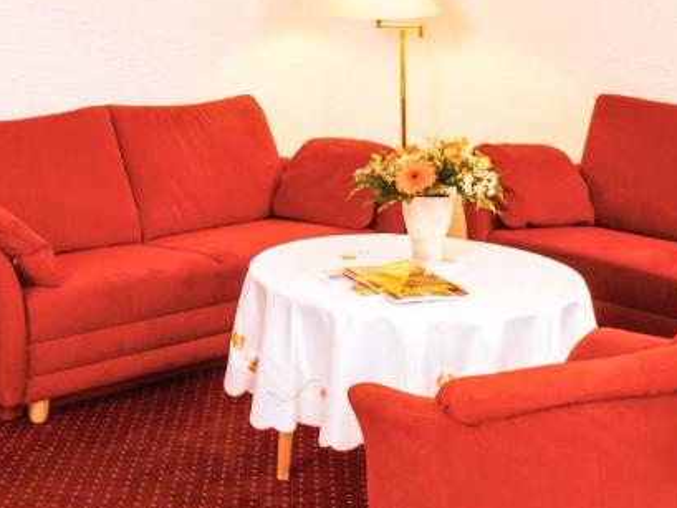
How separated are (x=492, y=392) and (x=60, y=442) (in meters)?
2.14

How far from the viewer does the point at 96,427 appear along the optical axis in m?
4.32

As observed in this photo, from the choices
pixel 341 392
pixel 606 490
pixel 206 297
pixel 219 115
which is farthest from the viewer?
pixel 219 115

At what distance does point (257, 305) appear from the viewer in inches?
150

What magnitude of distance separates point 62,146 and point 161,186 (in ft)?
1.51

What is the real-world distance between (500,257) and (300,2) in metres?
2.52

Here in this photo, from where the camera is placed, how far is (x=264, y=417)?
364 cm

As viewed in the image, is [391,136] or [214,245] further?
[391,136]

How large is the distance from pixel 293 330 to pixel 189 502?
1.97ft

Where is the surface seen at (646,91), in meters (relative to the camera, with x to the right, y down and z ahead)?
(1.25, -0.67, 5.66)

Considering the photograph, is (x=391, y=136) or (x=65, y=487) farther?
(x=391, y=136)

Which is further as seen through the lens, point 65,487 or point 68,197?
point 68,197

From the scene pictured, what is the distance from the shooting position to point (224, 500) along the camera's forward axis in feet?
12.4

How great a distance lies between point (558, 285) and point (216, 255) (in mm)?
1434

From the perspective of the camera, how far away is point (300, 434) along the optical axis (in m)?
4.29

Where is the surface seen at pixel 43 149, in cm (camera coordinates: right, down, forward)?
(-112, -40, 491)

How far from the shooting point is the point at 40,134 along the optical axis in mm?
4946

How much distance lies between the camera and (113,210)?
500 cm

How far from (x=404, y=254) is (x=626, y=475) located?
1903mm

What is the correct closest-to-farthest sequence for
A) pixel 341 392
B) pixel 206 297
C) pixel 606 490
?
pixel 606 490 → pixel 341 392 → pixel 206 297

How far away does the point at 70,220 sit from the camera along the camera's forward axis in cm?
483

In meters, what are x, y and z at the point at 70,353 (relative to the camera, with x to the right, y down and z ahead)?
(-0.88, 0.33, 4.29)

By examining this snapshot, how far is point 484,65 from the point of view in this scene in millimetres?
6201
